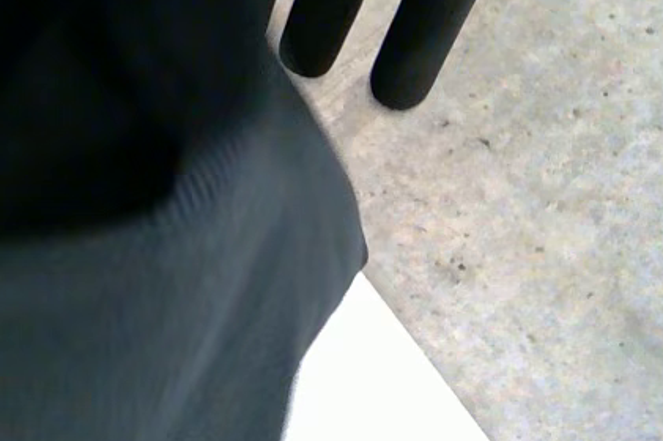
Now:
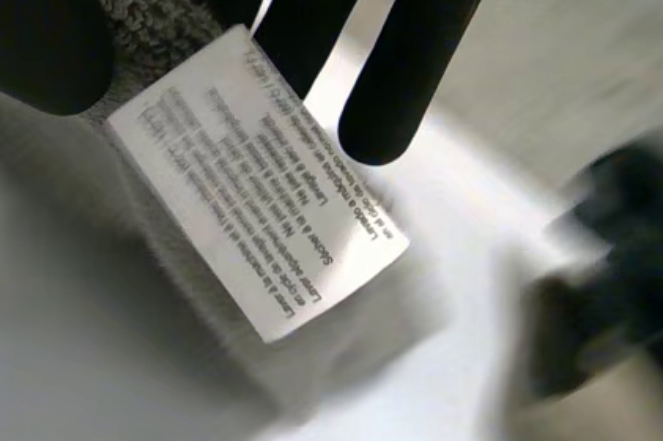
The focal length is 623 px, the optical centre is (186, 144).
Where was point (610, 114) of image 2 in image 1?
out of view
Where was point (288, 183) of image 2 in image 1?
out of view
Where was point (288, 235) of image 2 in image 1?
out of view
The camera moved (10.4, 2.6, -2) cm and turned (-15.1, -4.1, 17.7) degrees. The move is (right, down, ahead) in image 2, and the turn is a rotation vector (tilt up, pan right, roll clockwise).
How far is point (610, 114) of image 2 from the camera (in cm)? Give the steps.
Same point in image 1: out of view, so can't triangulate
Estimated depth ~ 51.9 cm
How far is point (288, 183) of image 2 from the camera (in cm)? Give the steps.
Same point in image 1: out of view, so can't triangulate
Estimated depth ~ 10.7 cm
